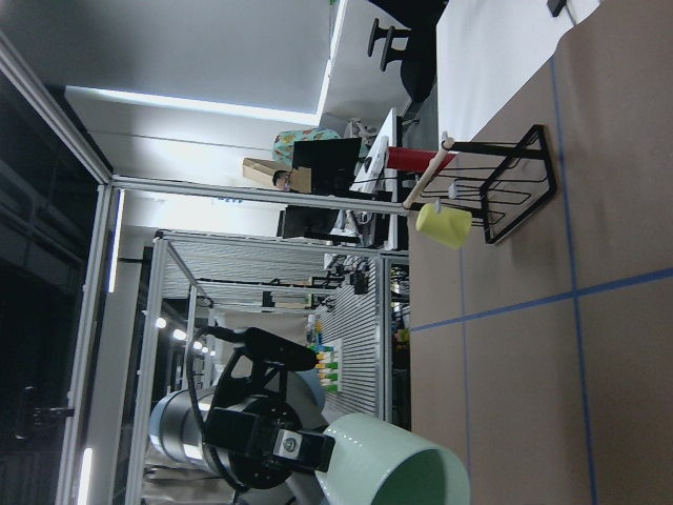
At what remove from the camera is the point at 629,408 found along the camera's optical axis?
556mm

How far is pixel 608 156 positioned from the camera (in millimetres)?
620

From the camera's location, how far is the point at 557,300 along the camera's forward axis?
698 millimetres

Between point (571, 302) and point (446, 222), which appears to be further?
point (446, 222)

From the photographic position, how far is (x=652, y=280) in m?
0.538

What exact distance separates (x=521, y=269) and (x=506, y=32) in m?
0.621

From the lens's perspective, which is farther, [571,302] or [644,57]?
[571,302]

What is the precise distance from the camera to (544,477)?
2.289 ft

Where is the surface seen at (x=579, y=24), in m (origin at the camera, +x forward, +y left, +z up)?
(0.692, -0.348, 0.324)

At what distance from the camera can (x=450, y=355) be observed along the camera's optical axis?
1038mm

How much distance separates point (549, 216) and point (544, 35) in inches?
17.59

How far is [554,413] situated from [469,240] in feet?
1.298

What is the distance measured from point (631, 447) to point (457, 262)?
531mm

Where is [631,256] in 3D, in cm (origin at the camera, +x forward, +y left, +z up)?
(56.9, -34.6, -0.6)

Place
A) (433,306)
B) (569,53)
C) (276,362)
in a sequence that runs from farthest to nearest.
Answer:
(433,306)
(569,53)
(276,362)

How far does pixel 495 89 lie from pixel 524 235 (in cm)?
48.9

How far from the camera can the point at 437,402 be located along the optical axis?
1091 mm

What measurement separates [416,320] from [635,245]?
2.388 feet

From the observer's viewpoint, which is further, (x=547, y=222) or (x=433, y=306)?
(x=433, y=306)

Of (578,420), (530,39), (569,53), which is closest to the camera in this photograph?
(578,420)

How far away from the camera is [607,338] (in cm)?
59.8

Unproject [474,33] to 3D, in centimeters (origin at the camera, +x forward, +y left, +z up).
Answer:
(126.8, -36.1, 57.0)

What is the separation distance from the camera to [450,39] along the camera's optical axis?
4.682ft
